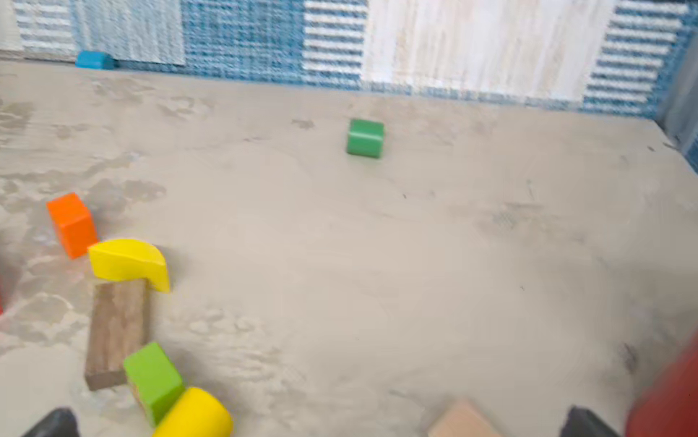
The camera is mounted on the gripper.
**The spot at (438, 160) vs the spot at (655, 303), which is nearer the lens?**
spot at (655, 303)

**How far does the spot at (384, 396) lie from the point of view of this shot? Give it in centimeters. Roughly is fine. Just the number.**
28

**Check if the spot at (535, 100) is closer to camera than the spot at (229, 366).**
No.

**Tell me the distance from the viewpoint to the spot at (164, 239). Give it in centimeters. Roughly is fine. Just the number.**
35

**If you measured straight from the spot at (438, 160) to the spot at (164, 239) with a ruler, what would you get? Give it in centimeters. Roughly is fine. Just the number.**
24

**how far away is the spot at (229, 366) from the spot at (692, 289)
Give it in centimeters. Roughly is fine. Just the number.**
32

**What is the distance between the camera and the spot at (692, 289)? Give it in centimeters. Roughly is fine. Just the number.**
36

